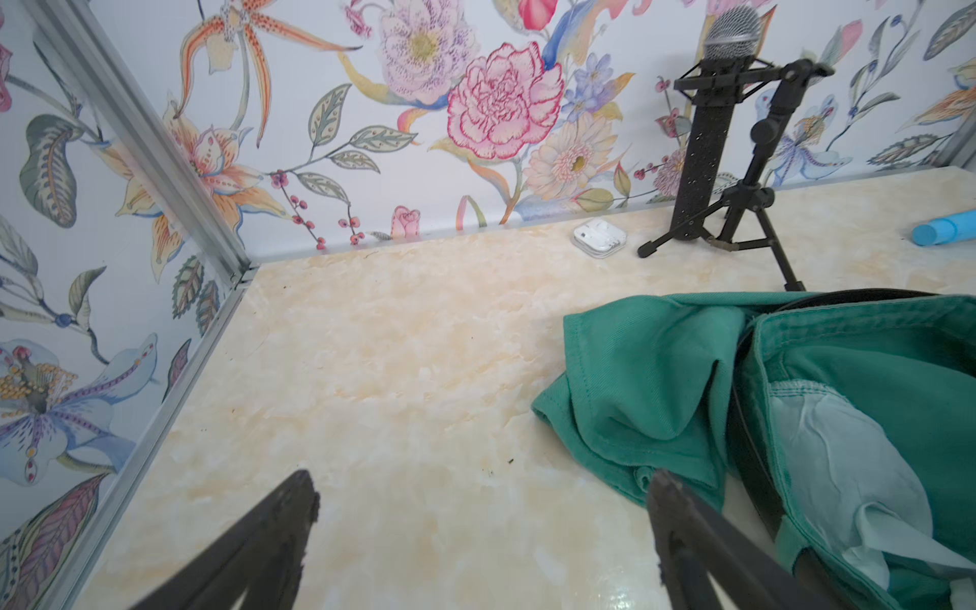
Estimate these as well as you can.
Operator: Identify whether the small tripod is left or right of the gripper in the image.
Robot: right
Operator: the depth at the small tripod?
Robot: ~38.0 cm
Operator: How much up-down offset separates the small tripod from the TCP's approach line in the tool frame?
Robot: up 1.1 cm
